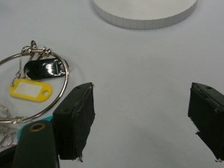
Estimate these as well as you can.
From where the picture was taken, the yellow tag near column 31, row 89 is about 187 mm away.
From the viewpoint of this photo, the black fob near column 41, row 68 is 191 mm away.
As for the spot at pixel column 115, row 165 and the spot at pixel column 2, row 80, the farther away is the spot at pixel column 2, row 80.
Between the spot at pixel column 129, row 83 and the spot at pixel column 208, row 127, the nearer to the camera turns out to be the spot at pixel column 208, row 127.
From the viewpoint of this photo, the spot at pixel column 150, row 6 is 228 mm away.
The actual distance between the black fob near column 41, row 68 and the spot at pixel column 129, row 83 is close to 101 mm.
